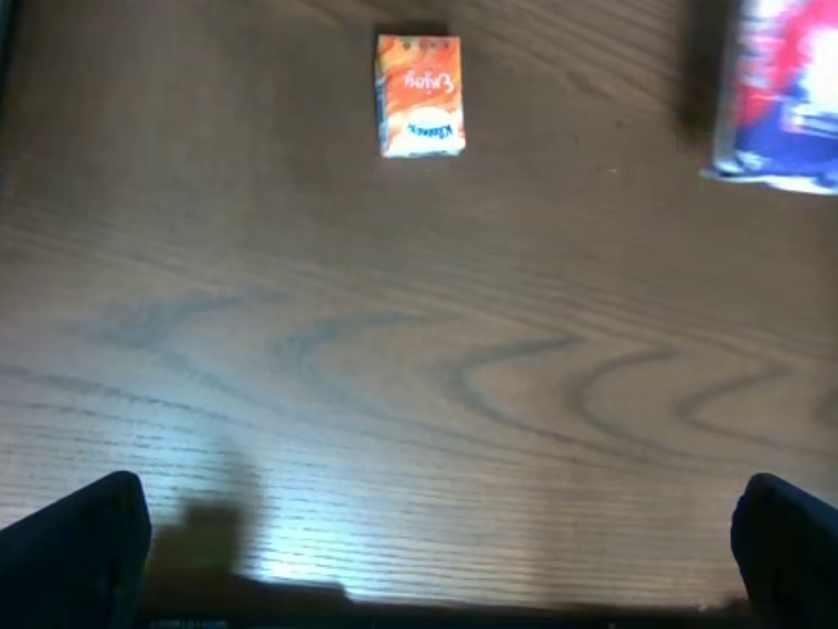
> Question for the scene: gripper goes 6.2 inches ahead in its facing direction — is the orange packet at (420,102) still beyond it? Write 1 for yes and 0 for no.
1
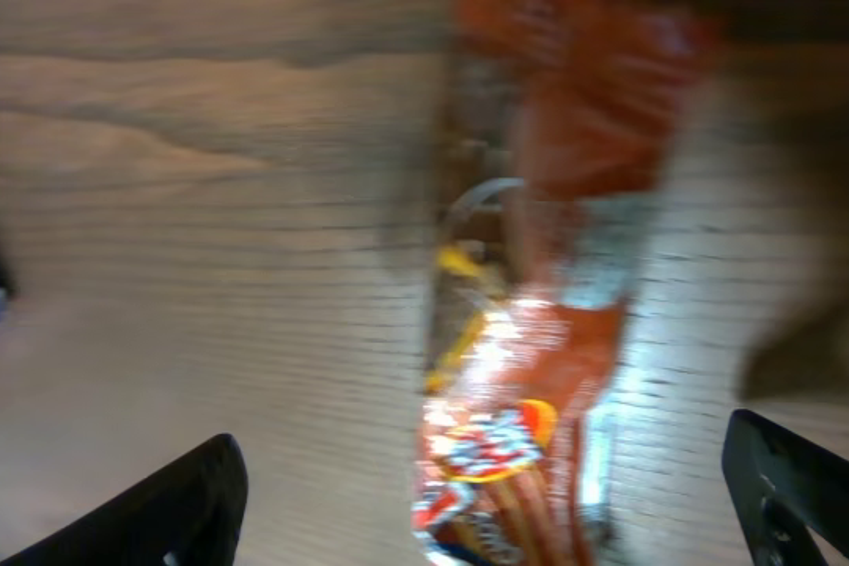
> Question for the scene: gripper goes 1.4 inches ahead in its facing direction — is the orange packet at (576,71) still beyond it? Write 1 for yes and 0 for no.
0
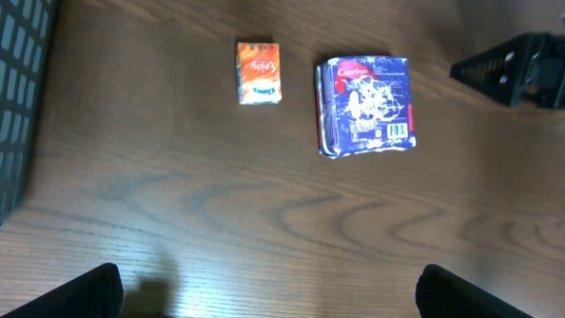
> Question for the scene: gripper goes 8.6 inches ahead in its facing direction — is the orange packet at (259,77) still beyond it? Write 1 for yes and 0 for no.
1
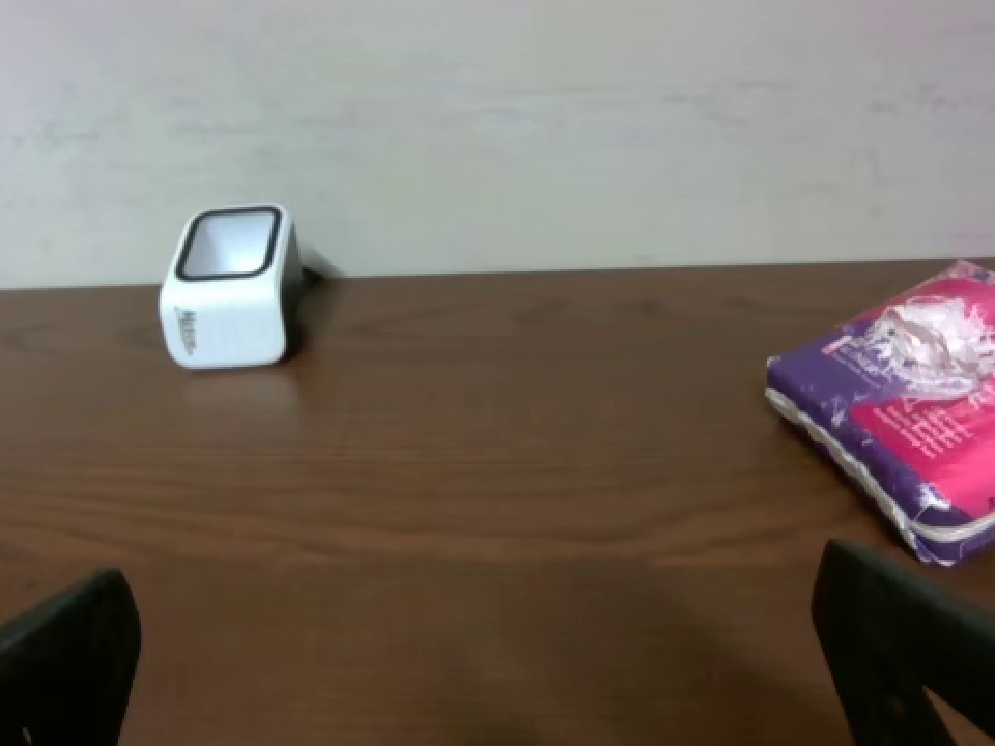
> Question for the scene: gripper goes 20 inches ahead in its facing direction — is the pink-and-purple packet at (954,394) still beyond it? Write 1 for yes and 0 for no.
0
